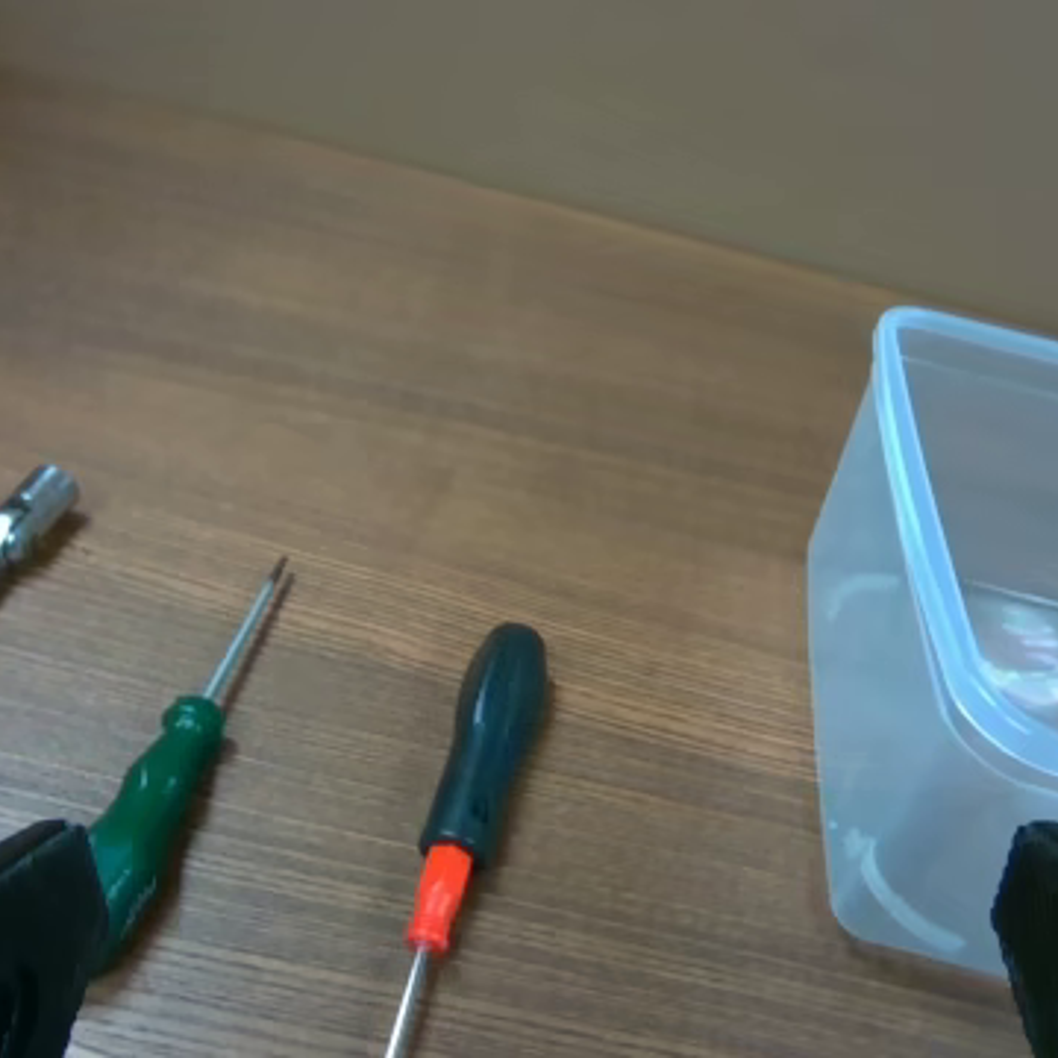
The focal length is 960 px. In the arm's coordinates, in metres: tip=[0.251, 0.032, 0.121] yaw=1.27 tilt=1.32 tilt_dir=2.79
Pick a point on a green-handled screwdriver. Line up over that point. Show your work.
Green-handled screwdriver: pixel (139, 824)
Spot straight below the gripper: below the image
Error right in the image ≈ -0.075 m
Error up in the image ≈ 0.072 m
Image right, in the arm's axes = (cos(yaw), sin(yaw)) = (cos(1.27), sin(1.27)) = (0.296, 0.955)
Image up, in the arm's axes = (-sin(yaw), cos(yaw)) = (-0.955, 0.296)
Move = error right × image right + error up × image up = -0.075 × (0.296, 0.955) + 0.072 × (-0.955, 0.296) = (-0.091, -0.050) m
Target = tip + move = (0.251, 0.032) + (-0.091, -0.050) = (0.160, -0.018) m
Distance to move = √((-0.091)² + (-0.050)²) = 0.104 m
Lined up already (within 0.02 m)? 0.104 ≥ 0.02, so no
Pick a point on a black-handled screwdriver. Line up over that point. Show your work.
Black-handled screwdriver: pixel (506, 677)
Spot straight below the gripper: below the image
Error right in the image ≈ 0.009 m
Error up in the image ≈ 0.127 m
Image right, in the arm's axes = (cos(yaw), sin(yaw)) = (cos(1.27), sin(1.27)) = (0.296, 0.955)
Image up, in the arm's axes = (-sin(yaw), cos(yaw)) = (-0.955, 0.296)
Move = error right × image right + error up × image up = 0.009 × (0.296, 0.955) + 0.127 × (-0.955, 0.296) = (-0.119, 0.046) m
Target = tip + move = (0.251, 0.032) + (-0.119, 0.046) = (0.132, 0.078) m
Distance to move = √((-0.119)² + 0.046²) = 0.128 m
Lined up already (within 0.02 m)? 0.128 ≥ 0.02, so no
